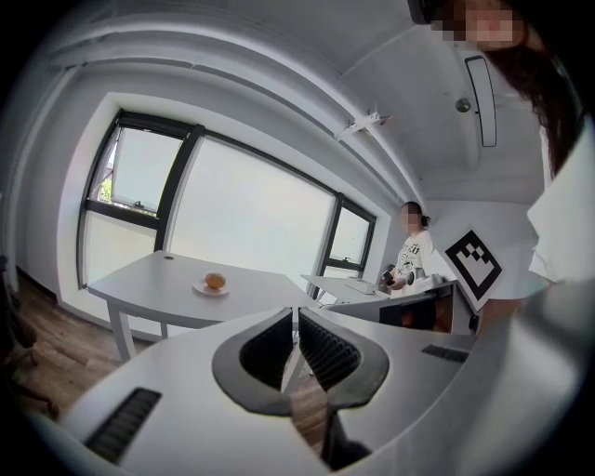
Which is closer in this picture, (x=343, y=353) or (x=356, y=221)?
(x=343, y=353)

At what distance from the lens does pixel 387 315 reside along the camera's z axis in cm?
9.4

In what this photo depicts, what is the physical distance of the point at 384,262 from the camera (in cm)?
190.6

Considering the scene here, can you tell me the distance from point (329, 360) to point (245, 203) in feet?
4.29

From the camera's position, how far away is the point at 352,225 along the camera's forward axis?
1.89 m

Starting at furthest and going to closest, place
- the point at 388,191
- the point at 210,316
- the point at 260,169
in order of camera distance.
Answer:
the point at 388,191 → the point at 260,169 → the point at 210,316

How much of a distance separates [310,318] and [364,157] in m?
1.48

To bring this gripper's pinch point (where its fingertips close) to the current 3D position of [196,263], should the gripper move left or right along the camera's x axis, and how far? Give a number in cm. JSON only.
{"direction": "left", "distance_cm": 57.9}

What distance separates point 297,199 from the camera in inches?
57.41

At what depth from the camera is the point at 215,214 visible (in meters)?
1.10

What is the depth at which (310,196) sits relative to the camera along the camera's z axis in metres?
1.54

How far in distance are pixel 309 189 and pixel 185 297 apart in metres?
1.45

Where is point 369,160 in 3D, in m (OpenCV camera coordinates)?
(0.691, -0.747, 1.164)

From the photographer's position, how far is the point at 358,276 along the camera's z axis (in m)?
2.09

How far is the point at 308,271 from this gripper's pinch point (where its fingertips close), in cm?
157.4

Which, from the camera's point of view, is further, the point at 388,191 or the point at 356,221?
the point at 356,221

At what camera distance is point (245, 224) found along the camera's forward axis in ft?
4.05

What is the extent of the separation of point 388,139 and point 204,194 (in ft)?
5.17

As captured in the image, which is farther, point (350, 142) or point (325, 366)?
point (350, 142)

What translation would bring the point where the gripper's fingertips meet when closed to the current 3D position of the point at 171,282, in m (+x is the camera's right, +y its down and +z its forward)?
(-0.486, 0.115, 0.302)

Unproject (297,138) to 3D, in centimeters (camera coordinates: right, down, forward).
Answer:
(-0.6, -82.8, 101.8)

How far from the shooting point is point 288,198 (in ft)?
4.63

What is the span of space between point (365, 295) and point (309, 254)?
774 millimetres

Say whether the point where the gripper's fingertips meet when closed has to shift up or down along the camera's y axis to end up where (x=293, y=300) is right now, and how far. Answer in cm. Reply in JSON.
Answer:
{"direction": "down", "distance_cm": 24.1}

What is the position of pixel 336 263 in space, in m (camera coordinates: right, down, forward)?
(0.503, 0.340, 1.786)

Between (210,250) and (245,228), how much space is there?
1.221 ft

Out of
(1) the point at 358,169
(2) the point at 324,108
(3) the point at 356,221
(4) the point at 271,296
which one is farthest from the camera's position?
(3) the point at 356,221
